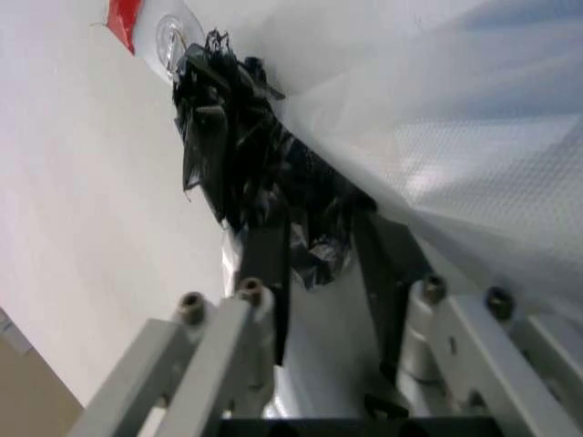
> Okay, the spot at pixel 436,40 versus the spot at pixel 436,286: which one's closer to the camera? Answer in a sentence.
That's the spot at pixel 436,286.
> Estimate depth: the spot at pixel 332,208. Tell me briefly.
0.141 meters from the camera.
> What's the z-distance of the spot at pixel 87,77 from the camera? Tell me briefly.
Roughly 0.249 meters.
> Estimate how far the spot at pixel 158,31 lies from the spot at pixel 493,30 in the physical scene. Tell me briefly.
Around 0.184 meters.
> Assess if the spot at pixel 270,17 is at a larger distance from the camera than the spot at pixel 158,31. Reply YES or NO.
NO
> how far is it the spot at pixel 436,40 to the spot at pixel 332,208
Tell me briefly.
Somewhere around 0.069 meters.
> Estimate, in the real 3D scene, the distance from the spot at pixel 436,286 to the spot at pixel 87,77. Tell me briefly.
Just about 0.288 meters.
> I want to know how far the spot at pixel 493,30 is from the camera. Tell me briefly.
Close to 0.113 meters.
